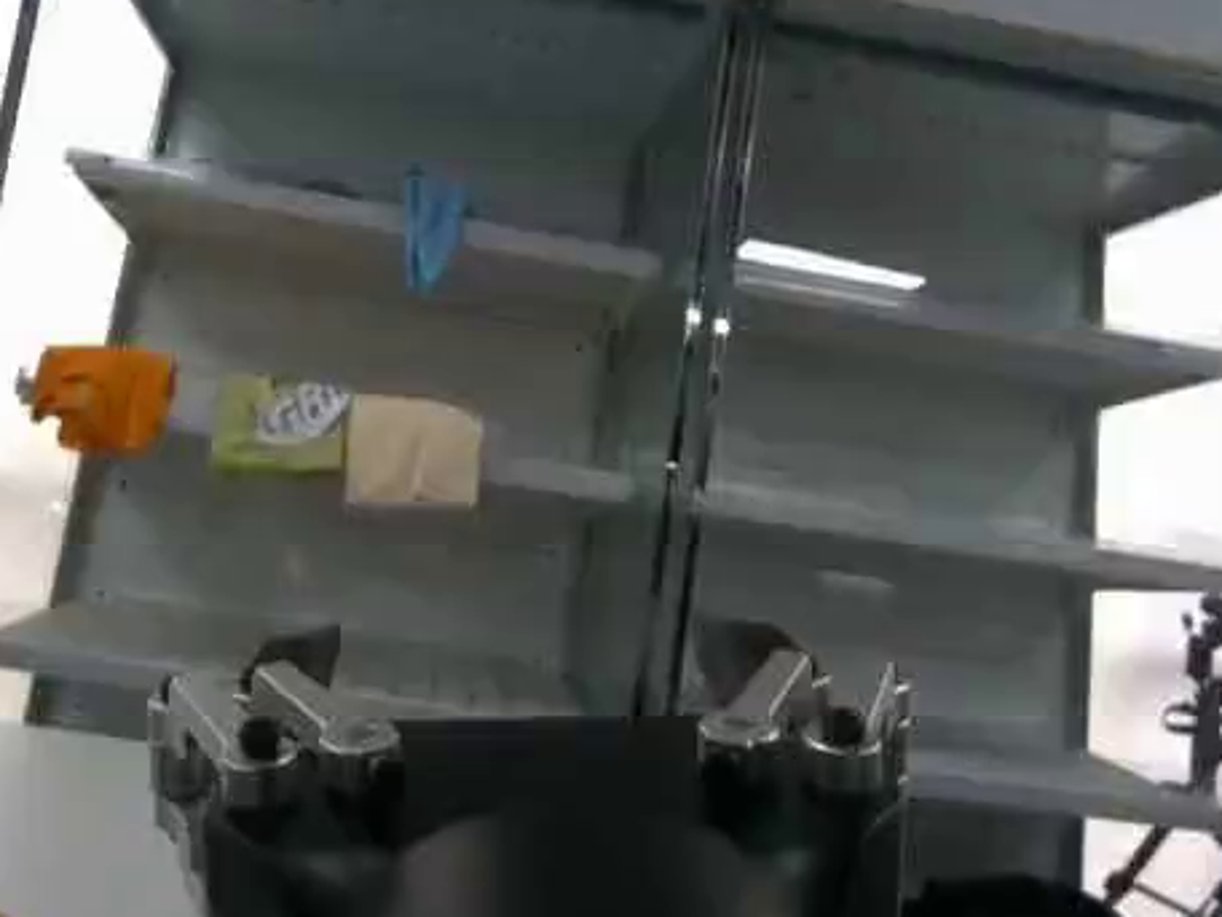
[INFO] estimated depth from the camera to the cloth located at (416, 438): 1.27 m.
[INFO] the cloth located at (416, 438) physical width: 0.19 m.
